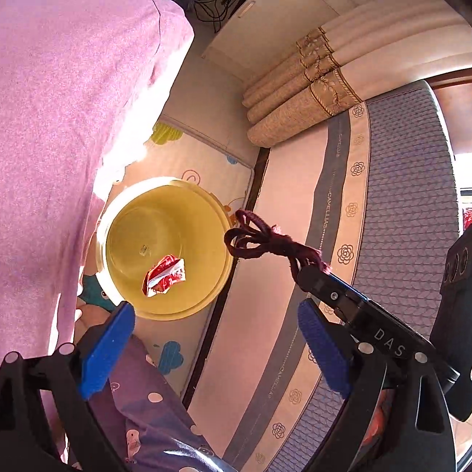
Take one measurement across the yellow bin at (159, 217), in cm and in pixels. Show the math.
Physical span ≈ 28.5 cm
Opposite edges: (164, 177), (164, 320)
Apparent span = 320 - 177 = 143 px
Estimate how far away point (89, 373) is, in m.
0.062
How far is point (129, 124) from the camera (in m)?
0.234
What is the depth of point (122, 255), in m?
0.622
